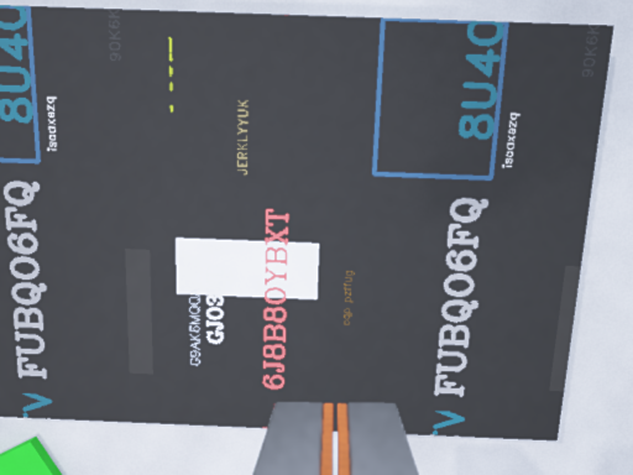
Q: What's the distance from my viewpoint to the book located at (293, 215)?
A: 18.5 cm.
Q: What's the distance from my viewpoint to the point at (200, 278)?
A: 19.0 cm.
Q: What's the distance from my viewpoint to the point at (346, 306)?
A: 19.1 cm.
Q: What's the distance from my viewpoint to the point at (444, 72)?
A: 17.5 cm.
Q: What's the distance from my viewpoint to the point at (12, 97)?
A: 17.9 cm.
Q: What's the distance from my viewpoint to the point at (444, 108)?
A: 17.7 cm.
